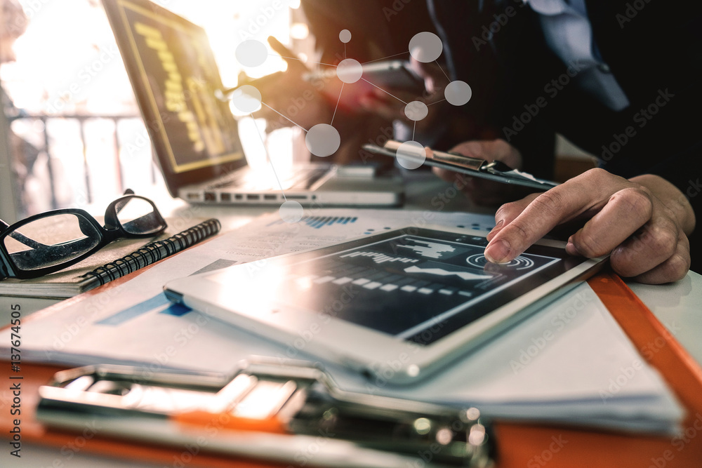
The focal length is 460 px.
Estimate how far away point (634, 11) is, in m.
0.535
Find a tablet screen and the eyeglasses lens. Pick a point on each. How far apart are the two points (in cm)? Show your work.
Tablet screen: at (410, 281), depth ≈ 27.7 cm
Eyeglasses lens: at (138, 216), depth ≈ 42.1 cm
Offset across the image ≈ 23.4 cm
Depth offset = 42.1 - 27.7 = 14.4 cm
Distance = √(offset across the image² + depth offset²) = √(23.4² + 14.4²) = 27.5 cm
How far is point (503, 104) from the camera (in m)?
0.717
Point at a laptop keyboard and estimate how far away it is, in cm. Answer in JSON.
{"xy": [271, 182], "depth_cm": 65.0}
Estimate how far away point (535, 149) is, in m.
0.742
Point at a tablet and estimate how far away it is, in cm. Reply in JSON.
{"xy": [386, 297], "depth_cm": 25.3}
